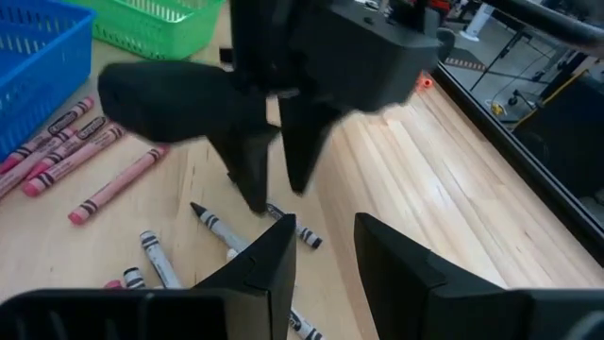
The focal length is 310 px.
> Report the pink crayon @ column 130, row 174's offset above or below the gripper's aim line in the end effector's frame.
It's 2.3 cm down in the gripper's frame.
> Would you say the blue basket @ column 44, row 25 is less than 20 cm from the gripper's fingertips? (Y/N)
N.
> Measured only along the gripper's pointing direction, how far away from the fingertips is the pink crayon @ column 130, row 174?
The pink crayon @ column 130, row 174: 10.8 cm.
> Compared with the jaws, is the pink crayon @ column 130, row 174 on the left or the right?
Left, as far as I can tell.
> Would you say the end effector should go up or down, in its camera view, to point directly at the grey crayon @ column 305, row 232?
Shift down.
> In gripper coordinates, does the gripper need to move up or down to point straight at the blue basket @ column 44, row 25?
The gripper should go up.
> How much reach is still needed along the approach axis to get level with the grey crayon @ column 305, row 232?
Still 9.8 cm.
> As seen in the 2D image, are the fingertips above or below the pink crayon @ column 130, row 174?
In the 2D image, the fingertips are below the pink crayon @ column 130, row 174.
